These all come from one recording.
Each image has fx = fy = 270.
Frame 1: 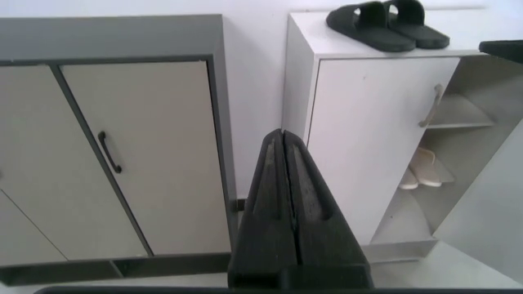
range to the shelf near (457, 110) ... 71 centimeters
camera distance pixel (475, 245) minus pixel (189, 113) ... 33 centimeters
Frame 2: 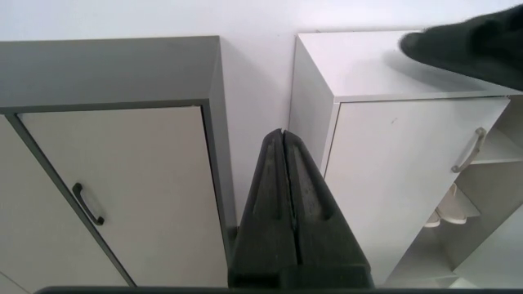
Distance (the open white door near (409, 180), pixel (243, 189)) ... 54 centimeters
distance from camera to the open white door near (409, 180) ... 48 centimeters
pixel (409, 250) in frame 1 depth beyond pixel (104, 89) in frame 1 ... 53 centimeters
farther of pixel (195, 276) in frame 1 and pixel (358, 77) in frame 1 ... Pixel (195, 276) in frame 1
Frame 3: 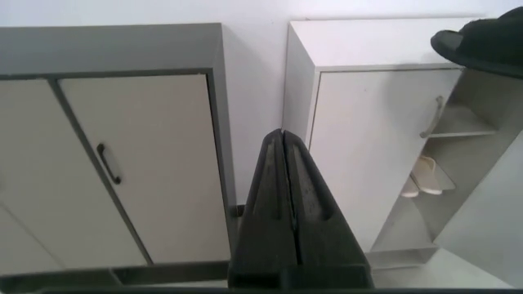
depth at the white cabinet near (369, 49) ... 50 centimeters
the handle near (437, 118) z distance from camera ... 52 centimeters
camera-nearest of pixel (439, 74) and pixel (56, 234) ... Pixel (439, 74)
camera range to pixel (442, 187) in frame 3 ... 80 centimeters
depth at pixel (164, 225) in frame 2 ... 52 centimeters
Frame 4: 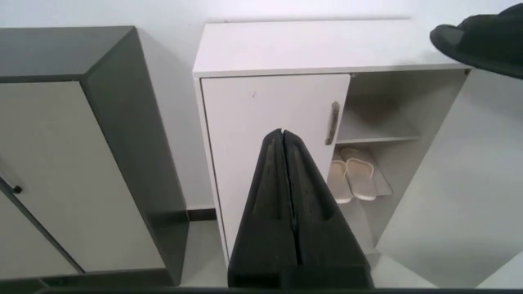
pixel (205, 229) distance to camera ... 110 centimeters
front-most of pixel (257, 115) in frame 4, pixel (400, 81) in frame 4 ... Pixel (257, 115) in frame 4
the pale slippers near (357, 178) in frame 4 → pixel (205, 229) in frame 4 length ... 63 centimeters
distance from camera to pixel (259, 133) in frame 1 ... 89 centimeters
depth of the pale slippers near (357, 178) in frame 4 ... 81 centimeters
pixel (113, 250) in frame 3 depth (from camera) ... 76 centimeters
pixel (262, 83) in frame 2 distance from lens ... 65 centimeters
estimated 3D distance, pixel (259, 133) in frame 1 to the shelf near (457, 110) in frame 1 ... 55 centimeters
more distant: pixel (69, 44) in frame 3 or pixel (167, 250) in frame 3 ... Pixel (167, 250) in frame 3
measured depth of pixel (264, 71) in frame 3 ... 74 centimeters
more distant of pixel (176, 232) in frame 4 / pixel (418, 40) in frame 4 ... Pixel (176, 232) in frame 4
